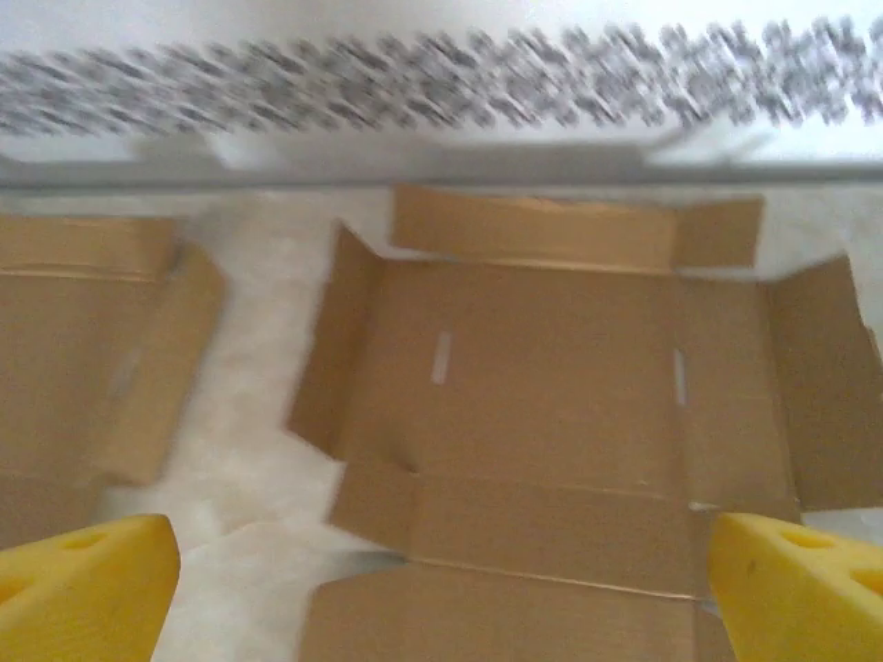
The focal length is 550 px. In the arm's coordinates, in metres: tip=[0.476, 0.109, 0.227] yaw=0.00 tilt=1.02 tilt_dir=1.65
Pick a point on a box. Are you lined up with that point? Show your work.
Box: pixel (544, 406)
Spot straight below the gripper: (490, 630)
Gap right in the picture ≈ 0.038 m
Gap up in the picture ≈ 0.119 m
Picture right, in the arm's axes = (cos(yaw), sin(yaw)) = (cos(0.00), sin(0.00)) = (1.000, 0.000)
Picture up, in the arm's axes = (-sin(yaw), cos(yaw)) = (0.000, 1.000)
Move = gap right × picture right + gap up × picture up = 0.038 × (1.000, 0.000) + 0.119 × (0.000, 1.000) = (0.038, 0.119) m
Target = tip + move = (0.476, 0.109) + (0.038, 0.119) = (0.514, 0.228) m
Distance to move = √(0.038² + 0.119²) = 0.125 m
Lined up (within 0.02 m)? 0.125 ≥ 0.02, so no
